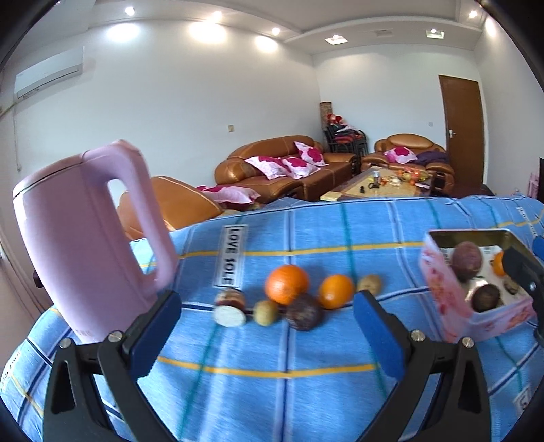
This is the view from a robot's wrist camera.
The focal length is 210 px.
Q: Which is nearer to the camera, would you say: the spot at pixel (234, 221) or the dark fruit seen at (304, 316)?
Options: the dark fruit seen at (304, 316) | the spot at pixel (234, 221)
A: the dark fruit seen at (304, 316)
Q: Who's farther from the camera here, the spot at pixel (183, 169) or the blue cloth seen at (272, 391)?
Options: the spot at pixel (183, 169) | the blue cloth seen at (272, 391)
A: the spot at pixel (183, 169)
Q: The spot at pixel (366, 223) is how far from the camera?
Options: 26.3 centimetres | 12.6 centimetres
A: 26.3 centimetres
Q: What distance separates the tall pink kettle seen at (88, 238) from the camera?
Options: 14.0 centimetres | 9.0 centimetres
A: 14.0 centimetres
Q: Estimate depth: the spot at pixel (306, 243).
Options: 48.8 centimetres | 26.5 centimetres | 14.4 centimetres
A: 26.5 centimetres
